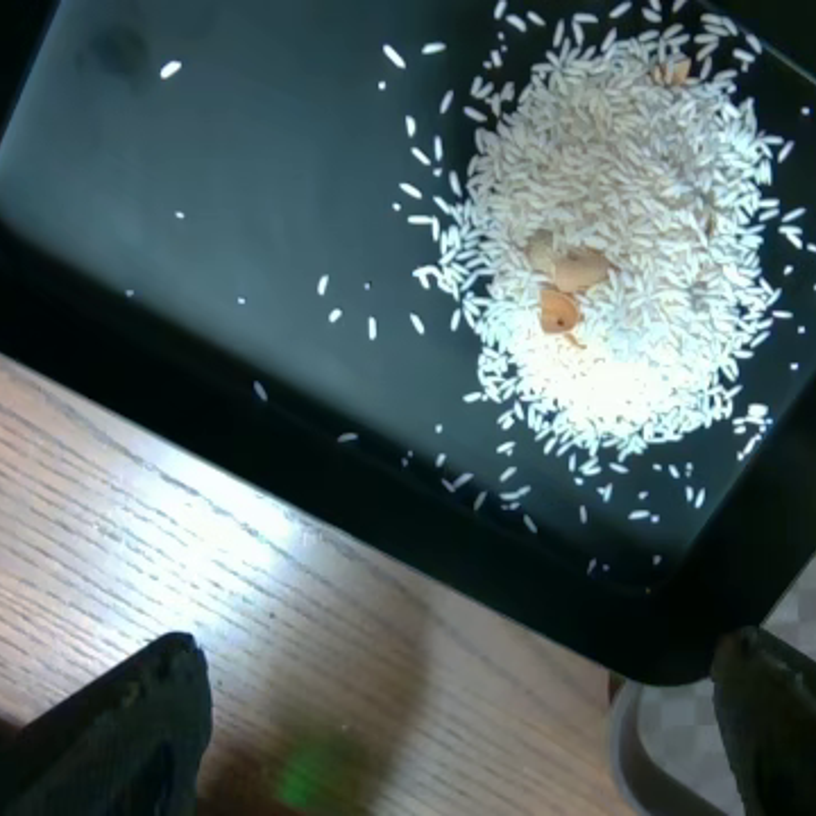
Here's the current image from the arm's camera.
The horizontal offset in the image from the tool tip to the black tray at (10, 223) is 131 mm to the left.
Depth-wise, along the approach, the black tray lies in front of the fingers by 146 mm.
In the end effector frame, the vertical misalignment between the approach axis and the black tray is 27 mm up.
